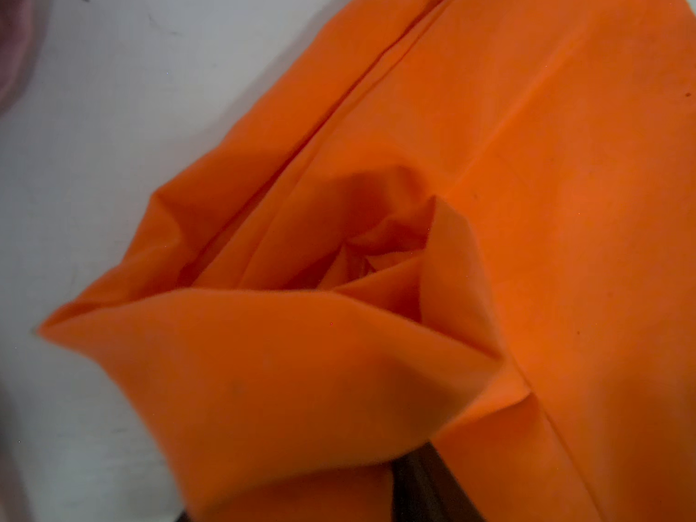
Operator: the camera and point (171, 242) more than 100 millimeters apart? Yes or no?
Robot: No.
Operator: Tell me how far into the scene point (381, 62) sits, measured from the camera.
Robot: Point (381, 62) sits about 95 millimeters away.
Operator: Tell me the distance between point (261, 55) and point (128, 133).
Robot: Roughly 43 millimeters.
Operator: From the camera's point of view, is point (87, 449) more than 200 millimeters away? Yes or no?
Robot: No.
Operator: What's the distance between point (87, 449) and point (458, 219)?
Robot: That's roughly 126 millimeters.
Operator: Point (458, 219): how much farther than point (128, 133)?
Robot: 21 millimeters, approximately.
